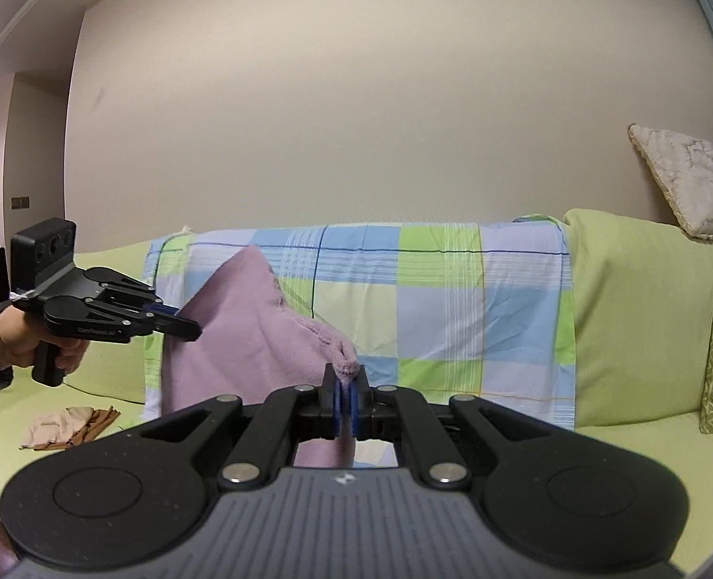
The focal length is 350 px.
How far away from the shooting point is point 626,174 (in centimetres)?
79.8

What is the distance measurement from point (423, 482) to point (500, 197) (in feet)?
3.227

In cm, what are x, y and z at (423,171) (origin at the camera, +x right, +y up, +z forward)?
(18.8, 33.0, 94.3)

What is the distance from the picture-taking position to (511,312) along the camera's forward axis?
61.1 centimetres

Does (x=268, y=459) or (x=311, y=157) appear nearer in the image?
(x=268, y=459)

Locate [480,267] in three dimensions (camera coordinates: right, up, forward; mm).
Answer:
(229, 41, 629)

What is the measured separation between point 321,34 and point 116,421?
50.82 inches

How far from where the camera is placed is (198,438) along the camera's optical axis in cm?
6.6

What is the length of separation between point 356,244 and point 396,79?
57.2 centimetres

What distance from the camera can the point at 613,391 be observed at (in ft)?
1.887

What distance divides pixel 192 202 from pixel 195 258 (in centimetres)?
45.1

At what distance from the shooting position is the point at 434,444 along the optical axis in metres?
0.067

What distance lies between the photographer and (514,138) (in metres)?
0.868

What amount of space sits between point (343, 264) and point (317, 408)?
0.615 meters

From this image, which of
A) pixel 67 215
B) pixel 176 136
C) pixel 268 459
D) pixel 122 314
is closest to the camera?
pixel 268 459

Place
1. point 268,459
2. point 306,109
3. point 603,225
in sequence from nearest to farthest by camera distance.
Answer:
1. point 268,459
2. point 603,225
3. point 306,109

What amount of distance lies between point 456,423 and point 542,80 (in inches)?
43.62

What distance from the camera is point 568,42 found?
29.70 inches

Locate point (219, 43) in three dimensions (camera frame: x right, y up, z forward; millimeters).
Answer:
(-491, 900, 996)

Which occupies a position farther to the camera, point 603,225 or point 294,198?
point 294,198

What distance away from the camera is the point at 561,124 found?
82.5 cm

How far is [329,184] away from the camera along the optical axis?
1.006m
